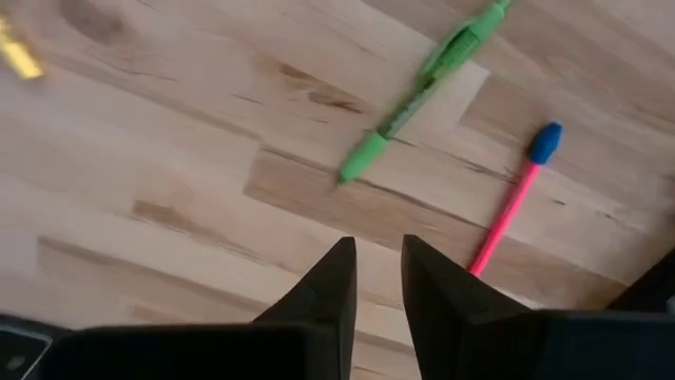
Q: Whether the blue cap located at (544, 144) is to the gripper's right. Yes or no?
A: yes
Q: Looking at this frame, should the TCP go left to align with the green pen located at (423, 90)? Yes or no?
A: no
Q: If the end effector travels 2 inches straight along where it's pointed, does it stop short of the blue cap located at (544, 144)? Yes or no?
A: yes
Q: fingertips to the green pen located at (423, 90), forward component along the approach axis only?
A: 10.5 centimeters
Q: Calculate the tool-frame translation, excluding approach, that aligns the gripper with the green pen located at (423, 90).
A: 3.4 centimeters to the right, then 4.1 centimeters up
